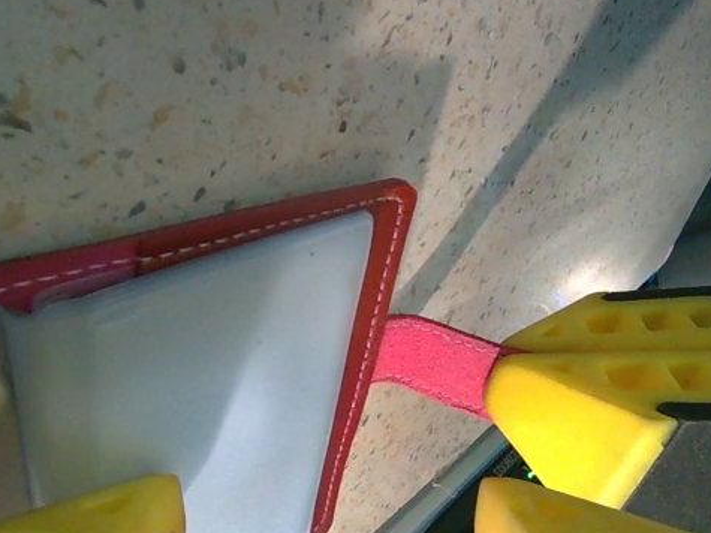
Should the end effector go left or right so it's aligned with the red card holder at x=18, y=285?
left
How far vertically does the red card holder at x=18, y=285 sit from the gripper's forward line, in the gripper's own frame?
up by 44 millimeters
